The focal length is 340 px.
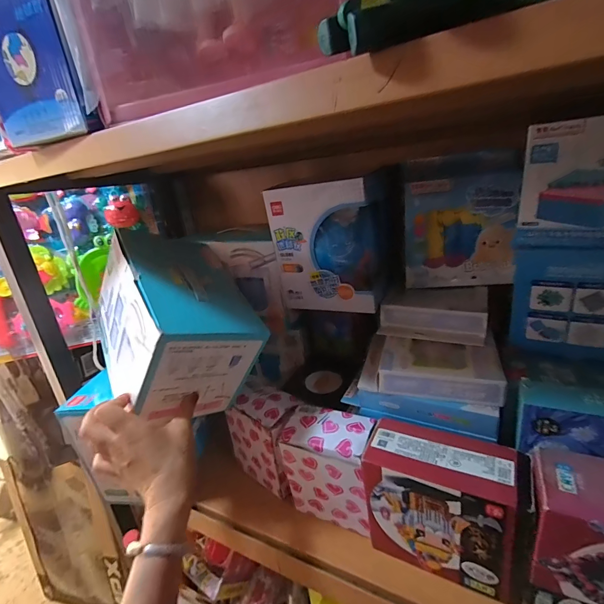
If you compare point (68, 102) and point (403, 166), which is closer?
point (68, 102)

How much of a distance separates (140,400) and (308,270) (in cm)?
26.9

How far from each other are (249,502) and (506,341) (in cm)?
41.7

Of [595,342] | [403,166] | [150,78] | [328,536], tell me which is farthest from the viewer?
[403,166]

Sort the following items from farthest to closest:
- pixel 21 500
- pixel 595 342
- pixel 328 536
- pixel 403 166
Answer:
pixel 21 500 > pixel 403 166 > pixel 328 536 > pixel 595 342

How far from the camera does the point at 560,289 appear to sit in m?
0.381

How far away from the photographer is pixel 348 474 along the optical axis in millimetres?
389

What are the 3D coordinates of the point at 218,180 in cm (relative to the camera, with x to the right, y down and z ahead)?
(-17.6, -25.4, 71.3)

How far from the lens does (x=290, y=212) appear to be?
0.468 m

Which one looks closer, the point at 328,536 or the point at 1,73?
the point at 1,73

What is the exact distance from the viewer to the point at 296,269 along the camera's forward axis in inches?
19.66

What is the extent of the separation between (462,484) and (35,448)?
0.917 m

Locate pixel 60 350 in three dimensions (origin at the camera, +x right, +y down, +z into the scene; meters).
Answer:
(-0.378, 0.076, 0.533)

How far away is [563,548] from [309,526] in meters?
0.277

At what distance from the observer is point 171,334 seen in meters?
0.350

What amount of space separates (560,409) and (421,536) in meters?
0.195

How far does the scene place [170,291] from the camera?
412mm

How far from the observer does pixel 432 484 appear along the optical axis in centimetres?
32.5

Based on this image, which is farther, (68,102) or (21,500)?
(21,500)

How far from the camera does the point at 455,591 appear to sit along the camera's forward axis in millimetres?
359

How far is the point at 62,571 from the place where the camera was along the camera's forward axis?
0.907m

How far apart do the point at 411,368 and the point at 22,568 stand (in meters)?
1.433

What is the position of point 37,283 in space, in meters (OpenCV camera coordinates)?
(-0.385, -0.028, 0.497)
